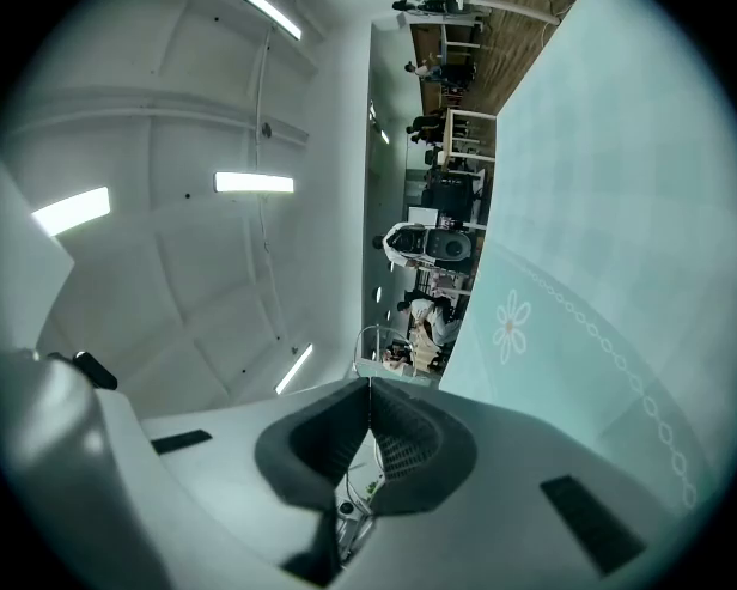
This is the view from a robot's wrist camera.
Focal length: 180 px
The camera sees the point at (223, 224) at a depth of 213 cm.
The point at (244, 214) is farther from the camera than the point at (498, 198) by 197 cm.
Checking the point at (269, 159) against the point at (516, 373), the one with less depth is the point at (516, 373).
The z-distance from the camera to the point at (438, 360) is 282 cm.
